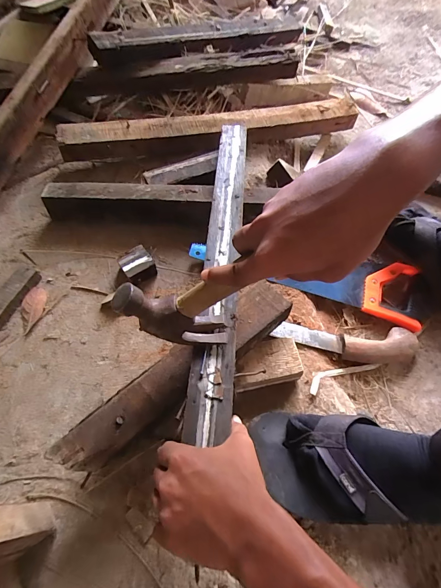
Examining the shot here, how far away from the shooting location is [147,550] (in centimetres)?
36.3

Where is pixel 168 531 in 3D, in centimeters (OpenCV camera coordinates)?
(-4.3, 19.2, 26.0)

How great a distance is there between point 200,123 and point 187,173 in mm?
165

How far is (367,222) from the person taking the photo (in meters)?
0.201

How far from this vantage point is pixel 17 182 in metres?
0.686

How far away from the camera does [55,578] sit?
35.1 centimetres

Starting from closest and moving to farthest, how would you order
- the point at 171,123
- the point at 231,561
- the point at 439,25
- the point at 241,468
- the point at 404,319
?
the point at 231,561
the point at 241,468
the point at 404,319
the point at 171,123
the point at 439,25

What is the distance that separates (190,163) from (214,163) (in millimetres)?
48

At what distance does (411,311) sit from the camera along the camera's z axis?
543 mm

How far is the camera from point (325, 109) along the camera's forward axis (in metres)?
0.753

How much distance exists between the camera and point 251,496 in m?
0.255

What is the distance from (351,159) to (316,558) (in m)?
0.267

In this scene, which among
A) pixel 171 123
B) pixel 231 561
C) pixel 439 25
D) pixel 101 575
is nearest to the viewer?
pixel 231 561

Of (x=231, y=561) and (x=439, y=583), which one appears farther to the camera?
(x=439, y=583)

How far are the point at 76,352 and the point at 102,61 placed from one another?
665 mm

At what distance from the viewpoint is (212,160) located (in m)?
0.646

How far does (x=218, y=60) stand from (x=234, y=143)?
1.042ft

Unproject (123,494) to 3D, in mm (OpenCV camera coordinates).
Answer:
(-119, 245, 392)

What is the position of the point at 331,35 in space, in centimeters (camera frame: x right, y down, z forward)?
(36.4, -84.4, 104.8)

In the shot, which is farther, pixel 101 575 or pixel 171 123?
pixel 171 123

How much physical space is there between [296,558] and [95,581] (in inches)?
10.48

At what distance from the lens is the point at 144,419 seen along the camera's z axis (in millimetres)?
359

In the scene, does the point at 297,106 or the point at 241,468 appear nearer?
the point at 241,468
